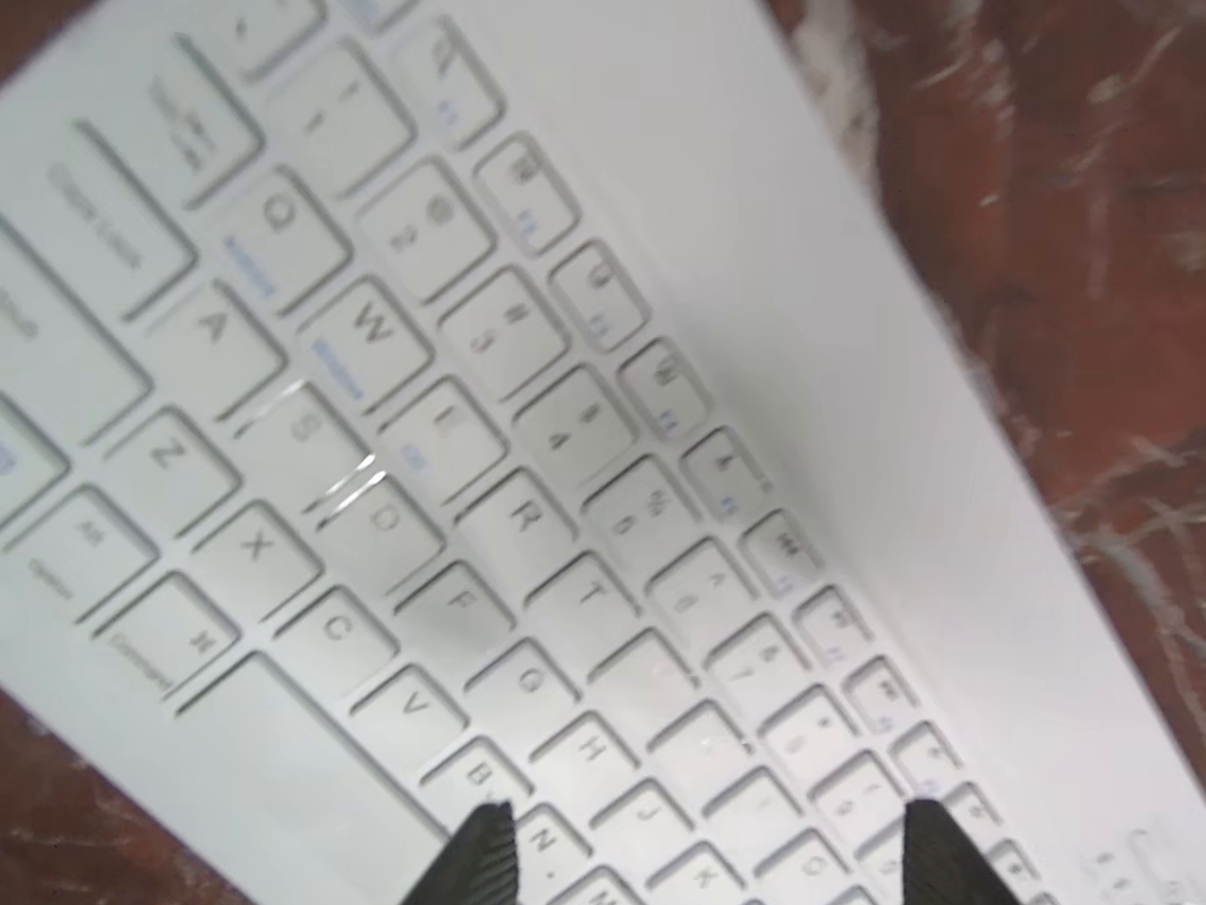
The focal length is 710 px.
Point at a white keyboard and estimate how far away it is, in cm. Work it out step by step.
Location: (460, 411)
Endpoints: (216, 865), (901, 265)
Size in the image = √((901 − 216)² + (865 − 265)²) = 911 px
Actual size ≈ 14.8 cm
Depth = focal length × actual size ÷ size in the image = 710 × 14.8 ÷ 911 = 11.5 cm
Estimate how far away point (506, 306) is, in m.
0.105
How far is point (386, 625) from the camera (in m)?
0.114
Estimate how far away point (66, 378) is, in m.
0.100
